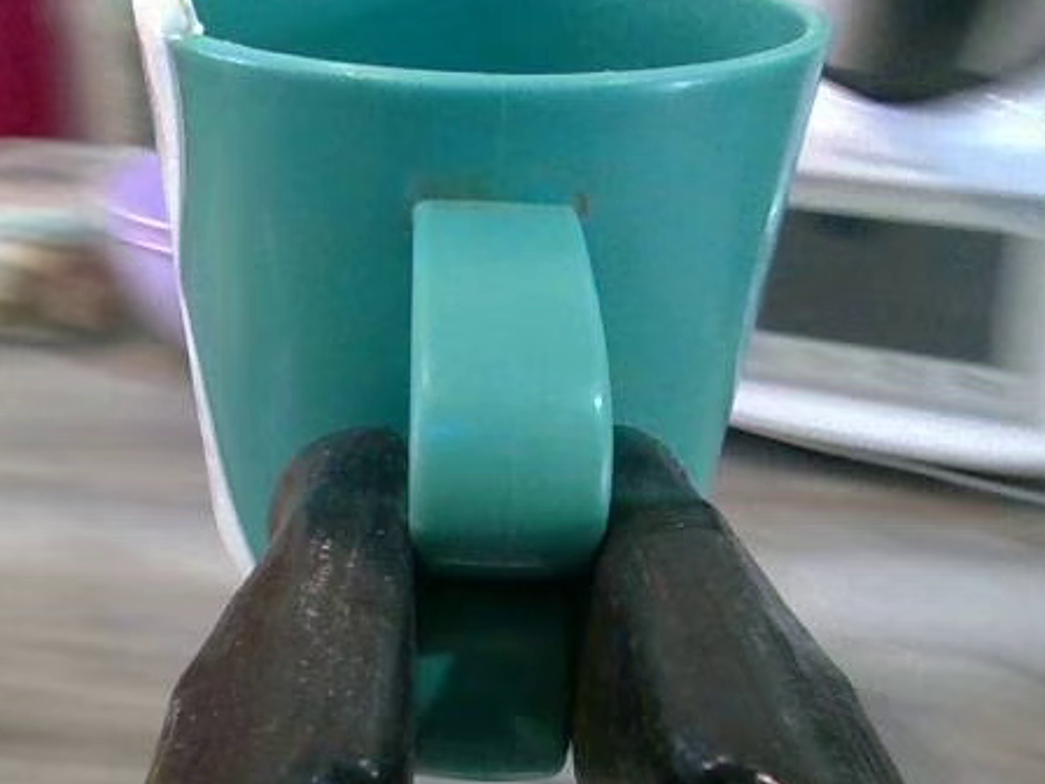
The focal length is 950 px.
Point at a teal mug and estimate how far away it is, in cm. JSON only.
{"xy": [479, 187], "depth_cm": 8.9}
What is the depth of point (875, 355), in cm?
32.0
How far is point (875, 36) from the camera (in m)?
0.324
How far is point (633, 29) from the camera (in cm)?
14.8
